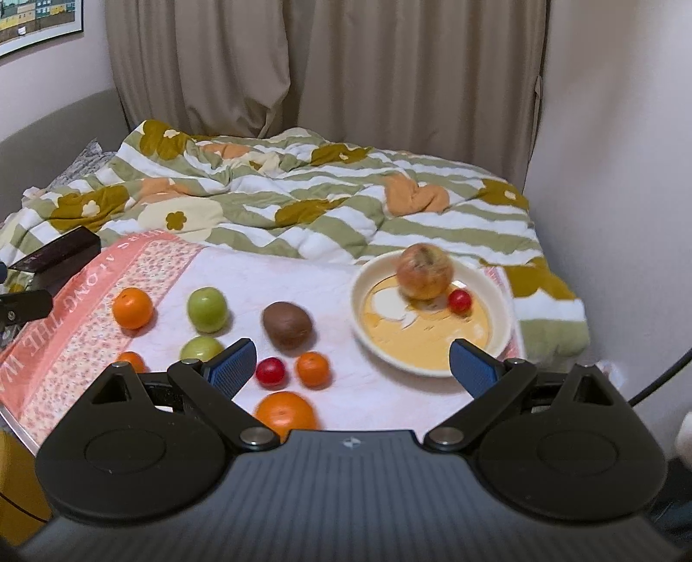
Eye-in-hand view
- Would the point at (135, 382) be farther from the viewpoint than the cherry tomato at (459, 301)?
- nope
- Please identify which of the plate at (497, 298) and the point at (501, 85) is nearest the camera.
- the plate at (497, 298)
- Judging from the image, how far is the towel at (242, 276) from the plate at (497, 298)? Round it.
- about 34 centimeters
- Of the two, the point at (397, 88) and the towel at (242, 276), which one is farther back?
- the point at (397, 88)
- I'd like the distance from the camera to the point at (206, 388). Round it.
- about 7 centimeters
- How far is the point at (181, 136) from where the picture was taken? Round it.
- about 108 centimeters
